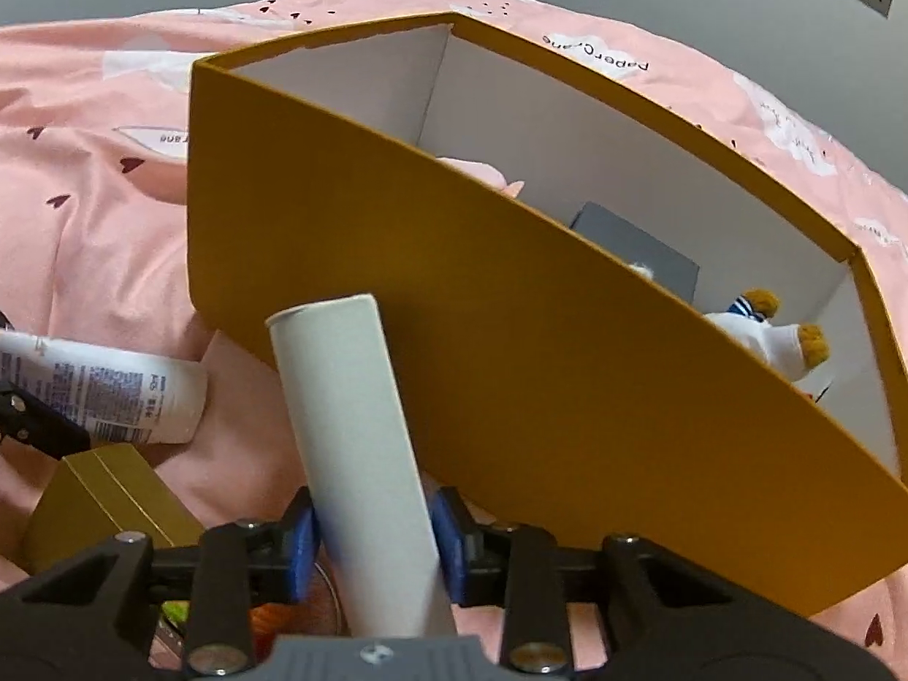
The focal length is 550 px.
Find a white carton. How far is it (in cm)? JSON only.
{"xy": [360, 465], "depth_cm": 11.6}
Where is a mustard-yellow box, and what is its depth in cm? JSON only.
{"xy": [572, 347], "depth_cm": 14.4}
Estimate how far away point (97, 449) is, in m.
0.20
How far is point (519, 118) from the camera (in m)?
0.31
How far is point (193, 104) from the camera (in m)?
0.17
